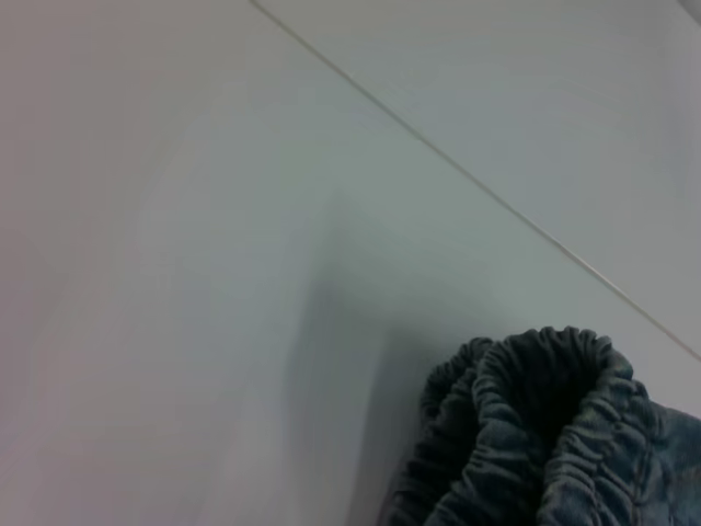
range to the spot at (608,231): 39.1 centimetres
estimated 3D distance, the spot at (383,372) to the spot at (608,231): 21.8 centimetres
the spot at (245,32) distance to camera: 26.7 centimetres
spatial distance the spot at (245,32) to the spot at (448,83): 12.5 centimetres
the spot at (182,184) depth: 21.6 centimetres
the spot at (489,335) to the spot at (26,113) straight line: 18.9 centimetres
depth of the spot at (26,113): 19.3 centimetres
